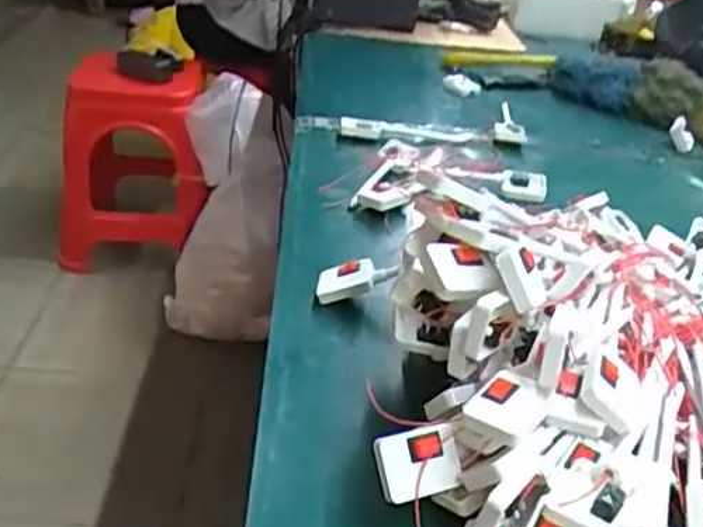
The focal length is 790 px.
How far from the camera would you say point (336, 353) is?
24.14 inches

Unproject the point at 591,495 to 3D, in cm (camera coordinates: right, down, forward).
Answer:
(13.1, 12.7, 42.3)

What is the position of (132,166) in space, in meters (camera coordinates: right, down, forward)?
(-0.576, -0.255, 2.134)

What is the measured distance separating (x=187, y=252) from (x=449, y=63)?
2.246ft

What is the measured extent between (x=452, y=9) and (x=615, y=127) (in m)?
0.469

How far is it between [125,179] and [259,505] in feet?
5.836

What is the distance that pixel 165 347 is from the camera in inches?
67.53

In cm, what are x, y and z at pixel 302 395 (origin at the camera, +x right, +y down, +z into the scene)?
(-3.5, 9.5, 56.7)

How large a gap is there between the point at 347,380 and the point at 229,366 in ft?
3.840

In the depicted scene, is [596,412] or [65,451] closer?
[596,412]

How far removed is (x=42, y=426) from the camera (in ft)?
4.488

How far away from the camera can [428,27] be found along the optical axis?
56.74 inches

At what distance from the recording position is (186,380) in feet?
5.617

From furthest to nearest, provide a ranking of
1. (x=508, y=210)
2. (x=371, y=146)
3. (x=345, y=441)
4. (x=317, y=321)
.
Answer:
(x=371, y=146) > (x=317, y=321) > (x=508, y=210) > (x=345, y=441)

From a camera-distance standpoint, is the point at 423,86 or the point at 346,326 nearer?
the point at 346,326

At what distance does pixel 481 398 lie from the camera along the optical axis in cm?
44.8

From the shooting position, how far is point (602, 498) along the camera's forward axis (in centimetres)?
41.5

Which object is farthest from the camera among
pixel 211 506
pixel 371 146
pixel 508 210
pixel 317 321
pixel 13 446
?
pixel 211 506

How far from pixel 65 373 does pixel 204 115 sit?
597mm

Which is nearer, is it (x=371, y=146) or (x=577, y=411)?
(x=577, y=411)

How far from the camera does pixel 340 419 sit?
53.9cm

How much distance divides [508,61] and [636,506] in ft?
3.160

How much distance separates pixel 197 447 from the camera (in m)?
1.724
